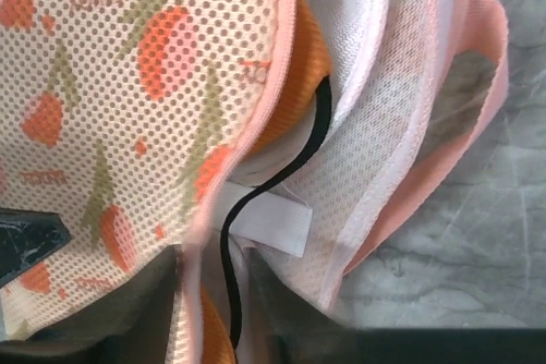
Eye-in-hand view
How far from the tips of my gripper is the laundry bag @ (206, 98)?

5.3 centimetres

